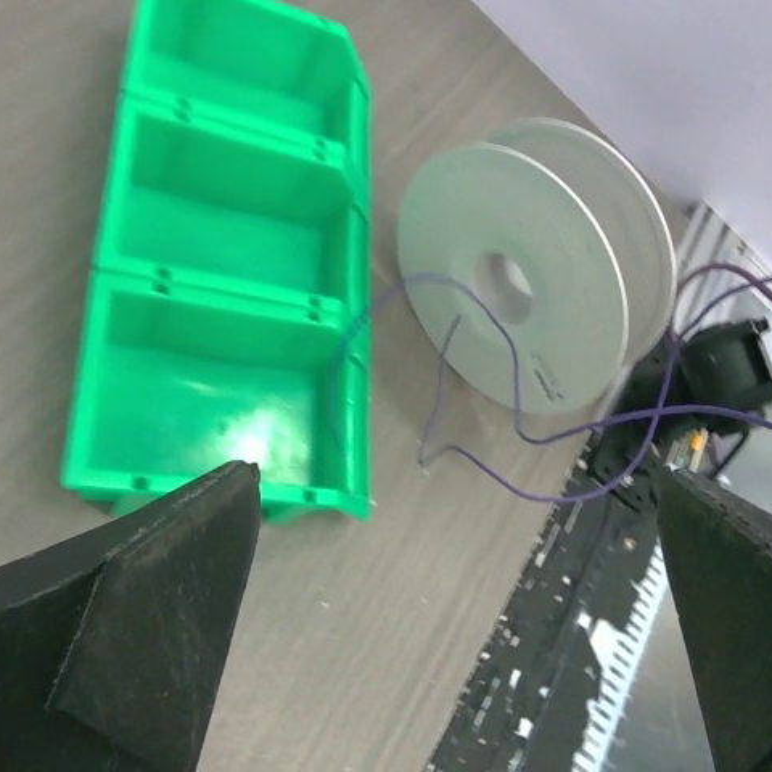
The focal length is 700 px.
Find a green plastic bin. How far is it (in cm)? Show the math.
Location: (214, 378)
Endpoints: (79, 383), (369, 419)
Span in the image = √((369 - 79)² + (419 - 383)²) = 292 px
True span ≈ 17.8 cm
Distance from the camera = focal length × true span / span in the image = 700 × 17.8 / 292 = 42.7 cm
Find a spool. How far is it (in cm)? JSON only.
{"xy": [526, 205], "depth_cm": 43.1}
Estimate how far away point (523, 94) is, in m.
0.726
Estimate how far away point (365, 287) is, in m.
0.510
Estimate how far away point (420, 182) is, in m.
0.487
